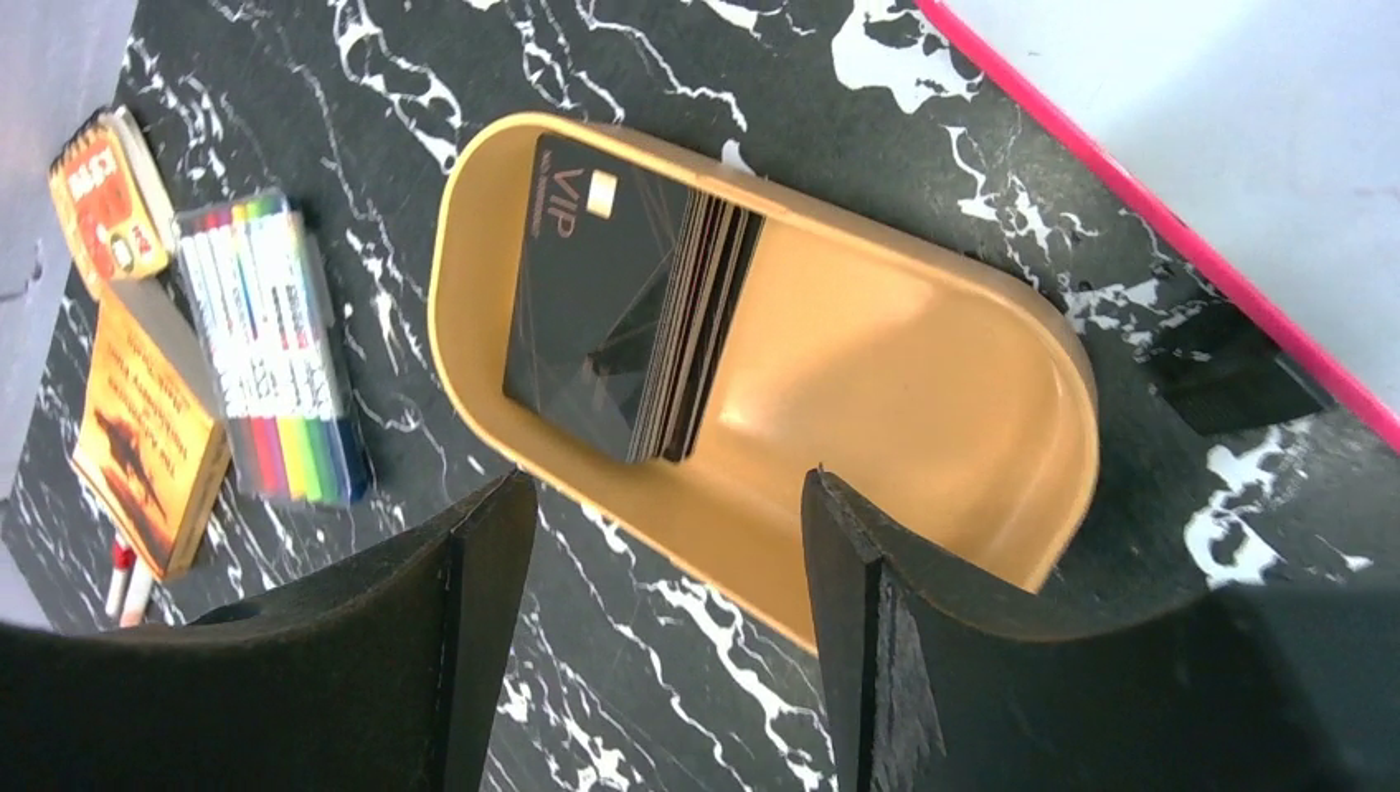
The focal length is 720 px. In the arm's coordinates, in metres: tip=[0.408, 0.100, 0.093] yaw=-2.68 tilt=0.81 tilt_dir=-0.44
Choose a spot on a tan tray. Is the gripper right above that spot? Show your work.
Tan tray: at (902, 378)
Spot straight below the gripper: (810, 405)
Error right in the image ≈ 0.026 m
Error up in the image ≈ 0.012 m
Image right, in the arm's axes = (cos(yaw), sin(yaw)) = (cos(-2.68), sin(-2.68)) = (-0.895, -0.445)
Image up, in the arm's axes = (-sin(yaw), cos(yaw)) = (0.445, -0.895)
Move = error right × image right + error up × image up = 0.026 × (-0.895, -0.445) + 0.012 × (0.445, -0.895) = (-0.018, -0.022) m
Target = tip + move = (0.408, 0.100) + (-0.018, -0.022) = (0.390, 0.078) m
Length of the move = √((-0.018)² + (-0.022)²) = 0.028 m
Lined up (within 0.02 m)? 0.028 ≥ 0.02, so no
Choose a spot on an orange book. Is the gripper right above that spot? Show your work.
Orange book: at (152, 444)
Spot straight below the gripper: (810, 405)
Error right in the image ≈ -0.404 m
Error up in the image ≈ -0.077 m
Image right, in the arm's axes = (cos(yaw), sin(yaw)) = (cos(-2.68), sin(-2.68)) = (-0.895, -0.445)
Image up, in the arm's axes = (-sin(yaw), cos(yaw)) = (0.445, -0.895)
Move = error right × image right + error up × image up = -0.404 × (-0.895, -0.445) + (-0.077) × (0.445, -0.895) = (0.327, 0.249) m
Target = tip + move = (0.408, 0.100) + (0.327, 0.249) = (0.735, 0.349) m
Length of the move = √(0.327² + 0.249²) = 0.411 m
Lined up (within 0.02 m)? 0.411 ≥ 0.02, so no
